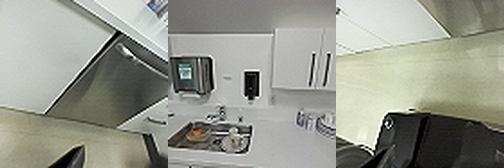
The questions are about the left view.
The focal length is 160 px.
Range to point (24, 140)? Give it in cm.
104.3cm.
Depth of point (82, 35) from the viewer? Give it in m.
Approximately 0.637m.
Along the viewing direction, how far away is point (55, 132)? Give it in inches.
I'd say 46.2in.
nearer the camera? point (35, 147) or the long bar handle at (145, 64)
the long bar handle at (145, 64)
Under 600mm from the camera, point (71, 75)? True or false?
False
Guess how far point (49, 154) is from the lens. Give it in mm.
The camera is 1066mm from point (49, 154).
